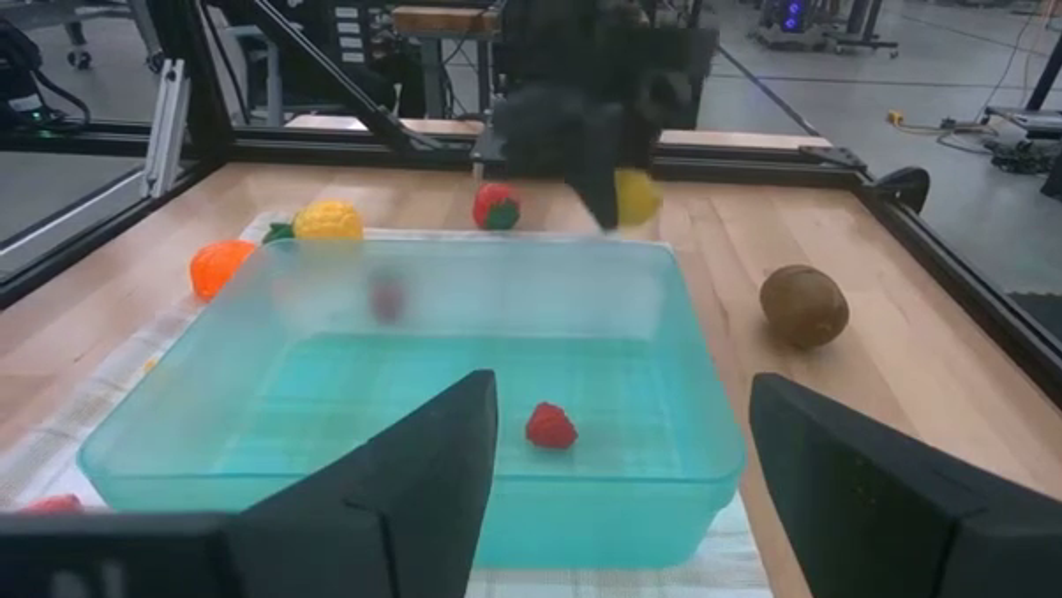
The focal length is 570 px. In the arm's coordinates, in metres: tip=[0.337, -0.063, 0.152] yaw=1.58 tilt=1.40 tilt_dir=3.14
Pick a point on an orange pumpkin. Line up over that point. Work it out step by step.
Orange pumpkin: at (217, 261)
Spot straight below the gripper: below the image
Offset right in the image ≈ -0.240 m
Offset up in the image ≈ 0.273 m
Image right, in the arm's axes = (cos(yaw), sin(yaw)) = (cos(1.58), sin(1.58)) = (-0.009, 1.000)
Image up, in the arm's axes = (-sin(yaw), cos(yaw)) = (-1.000, -0.009)
Move = offset right × image right + offset up × image up = -0.240 × (-0.009, 1.000) + 0.273 × (-1.000, -0.009) = (-0.271, -0.242) m
New position = tip + move = (0.337, -0.063) + (-0.271, -0.242) = (0.066, -0.305) m
Distance to move = √((-0.271)² + (-0.242)²) = 0.363 m
Already lined up (within 0.02 m)? 0.363 ≥ 0.02, so no
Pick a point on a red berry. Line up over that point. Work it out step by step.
Red berry: at (551, 431)
Spot straight below the gripper: below the image
Offset right in the image ≈ -0.008 m
Offset up in the image ≈ 0.143 m
Image right, in the arm's axes = (cos(yaw), sin(yaw)) = (cos(1.58), sin(1.58)) = (-0.009, 1.000)
Image up, in the arm's axes = (-sin(yaw), cos(yaw)) = (-1.000, -0.009)
Move = offset right × image right + offset up × image up = -0.008 × (-0.009, 1.000) + 0.143 × (-1.000, -0.009) = (-0.143, -0.009) m
New position = tip + move = (0.337, -0.063) + (-0.143, -0.009) = (0.194, -0.072) m
Distance to move = √((-0.143)² + (-0.009)²) = 0.143 m
Already lined up (within 0.02 m)? 0.143 ≥ 0.02, so no
